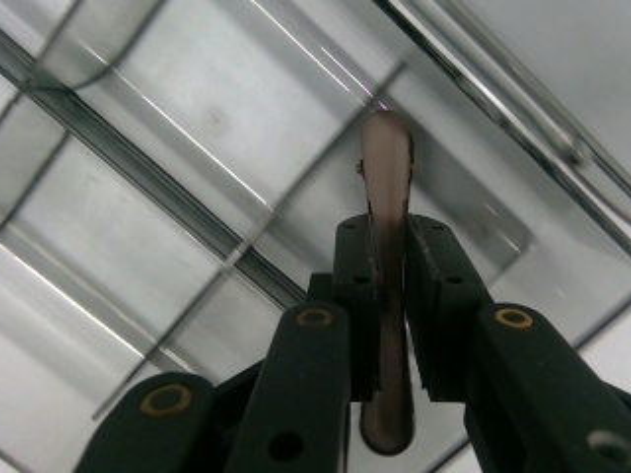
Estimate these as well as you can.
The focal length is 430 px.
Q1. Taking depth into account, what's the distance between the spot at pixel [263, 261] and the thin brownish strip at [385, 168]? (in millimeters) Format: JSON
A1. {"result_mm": 53}

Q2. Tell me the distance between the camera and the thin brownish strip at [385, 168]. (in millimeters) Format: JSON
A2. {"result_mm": 89}

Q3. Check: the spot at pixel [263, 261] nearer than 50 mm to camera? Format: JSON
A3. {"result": false}

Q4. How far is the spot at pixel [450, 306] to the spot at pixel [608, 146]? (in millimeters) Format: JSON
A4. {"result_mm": 76}

